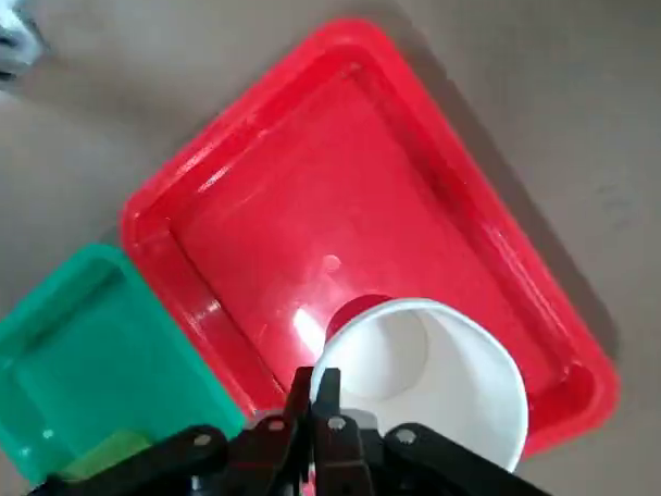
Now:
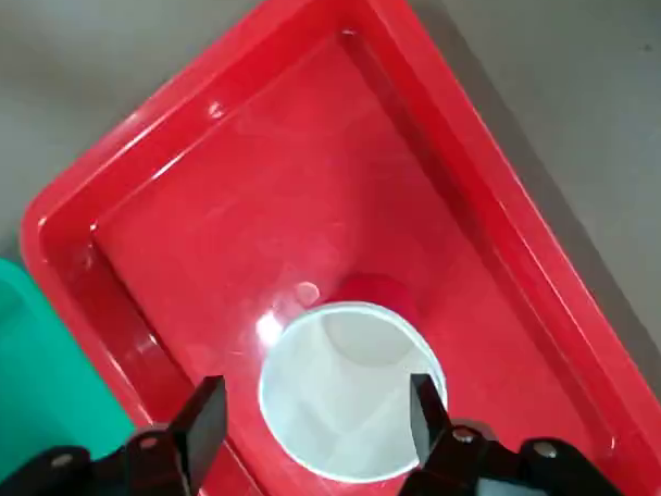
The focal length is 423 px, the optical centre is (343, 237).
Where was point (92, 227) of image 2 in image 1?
[168, 218]
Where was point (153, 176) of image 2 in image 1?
[213, 178]
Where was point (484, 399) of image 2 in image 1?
hidden
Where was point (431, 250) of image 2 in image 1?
[422, 227]
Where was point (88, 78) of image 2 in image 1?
[160, 106]
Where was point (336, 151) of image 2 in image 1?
[349, 155]
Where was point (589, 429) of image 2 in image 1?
[547, 358]
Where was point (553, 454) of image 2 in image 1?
on the gripper
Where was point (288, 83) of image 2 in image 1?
[311, 105]
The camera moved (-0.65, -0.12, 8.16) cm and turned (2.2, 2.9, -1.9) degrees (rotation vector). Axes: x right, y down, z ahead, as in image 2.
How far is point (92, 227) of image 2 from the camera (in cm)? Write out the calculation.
Match in image 1: (168, 218)
Lens distortion: small
Corrected for the turn = (168, 218) rotated by (-2.2, -2.9, 1.9) degrees = (143, 228)
Disparity in x = 143 − 92 = 51 px
Pixels from centre = 143 − 343 = -200 px
Depth = (focal length × move right − pixels from centre × move ahead) / disparity = (423 × (-0.65) − (-200) × 8.16) / 51 = (-274.95 − (-1632)) / 51 = 1357.05 / 51 = 26.6 cm
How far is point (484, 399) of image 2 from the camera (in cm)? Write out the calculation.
Match in image 1: hidden, so can't triangulate
Estimated depth ≈ 24.9 cm
